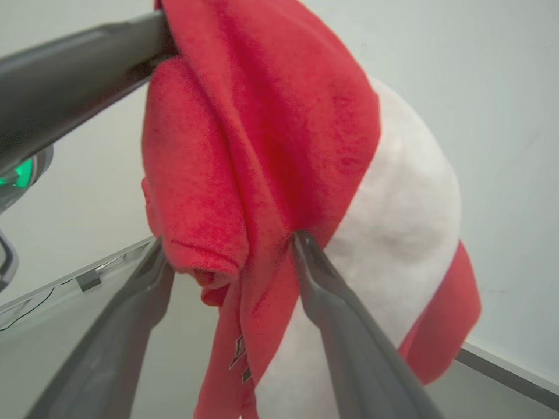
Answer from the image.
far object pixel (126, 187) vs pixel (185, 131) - Pixel (126, 187).
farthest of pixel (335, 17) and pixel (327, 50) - Pixel (335, 17).
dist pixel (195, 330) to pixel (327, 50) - 80.4 centimeters.
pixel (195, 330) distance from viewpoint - 75.0 centimeters.
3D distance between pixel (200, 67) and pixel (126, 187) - 86.7 centimeters.
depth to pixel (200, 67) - 8.6 centimeters.
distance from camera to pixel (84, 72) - 7.6 centimeters.
